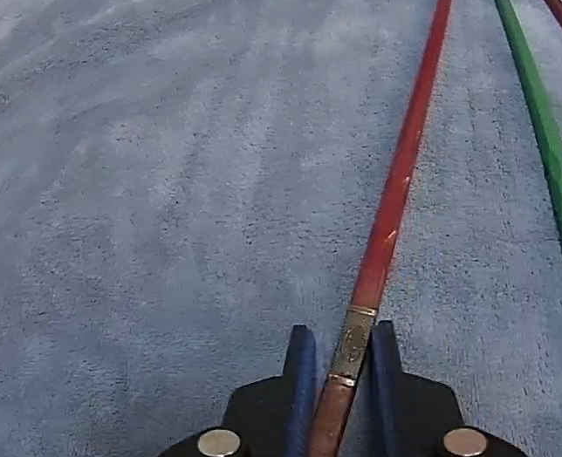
Seen from the camera, point (152, 448) lies at a depth of 115 mm.
Seen from the camera, point (353, 116) lies at a depth of 164 mm.
Seen from the camera, point (519, 211) lies at a depth of 141 mm.
Seen from the camera, point (51, 357) lies at a depth of 129 mm.
